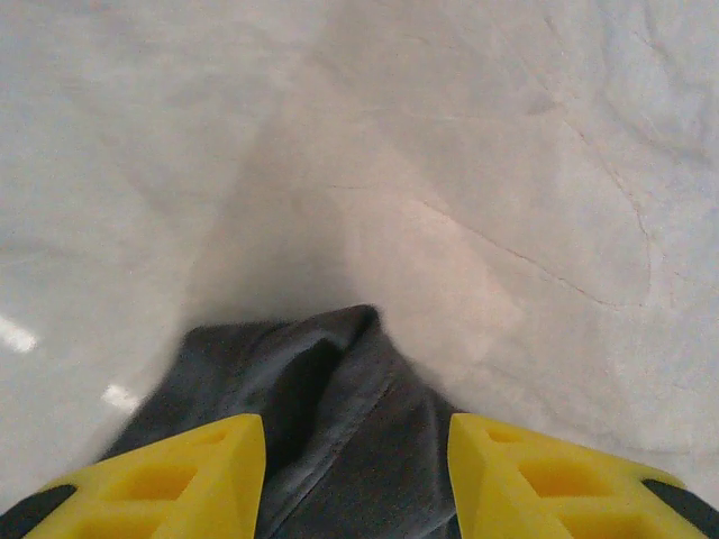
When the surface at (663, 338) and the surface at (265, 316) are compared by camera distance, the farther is the surface at (663, 338).
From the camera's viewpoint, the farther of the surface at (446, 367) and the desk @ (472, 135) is the surface at (446, 367).
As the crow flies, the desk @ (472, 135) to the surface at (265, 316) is 91 millimetres.
